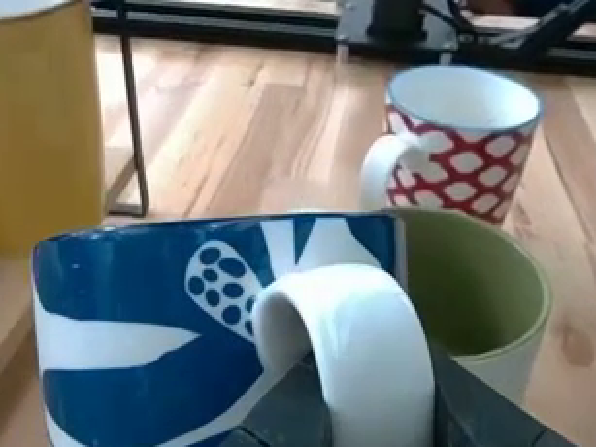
Input: Which one is more distant from the lens: the spot at 534,271 or the blue-and-white patterned ceramic mug at 214,372?
Output: The spot at 534,271.
Input: Which one is more distant from the lens: the spot at 482,146 or the spot at 195,4?
Output: The spot at 195,4.
Input: Which one is more distant from the lens: the spot at 200,55 or the spot at 492,325?
Output: The spot at 200,55.
Input: Which one is more distant from the lens: the spot at 480,26 or the spot at 313,414?
Output: The spot at 480,26.
